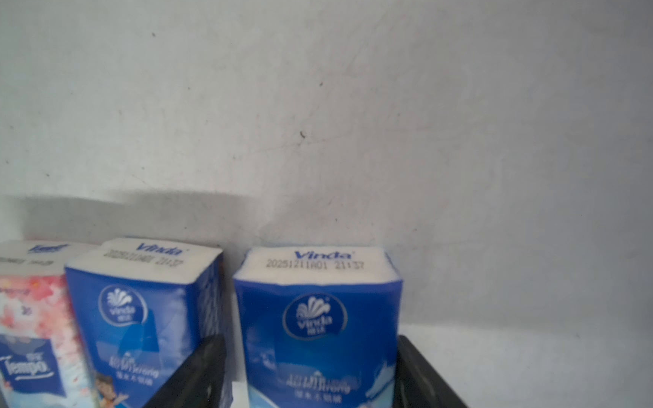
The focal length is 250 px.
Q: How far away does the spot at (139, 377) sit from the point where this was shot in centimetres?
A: approximately 8.7 centimetres
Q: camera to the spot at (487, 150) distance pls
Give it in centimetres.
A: approximately 8.7 centimetres
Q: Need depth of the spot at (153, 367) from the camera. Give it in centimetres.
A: approximately 8.6 centimetres
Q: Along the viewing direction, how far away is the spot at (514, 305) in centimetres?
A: approximately 10.1 centimetres
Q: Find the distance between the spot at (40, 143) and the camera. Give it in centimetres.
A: approximately 9.4 centimetres
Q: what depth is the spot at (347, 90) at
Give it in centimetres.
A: approximately 8.4 centimetres
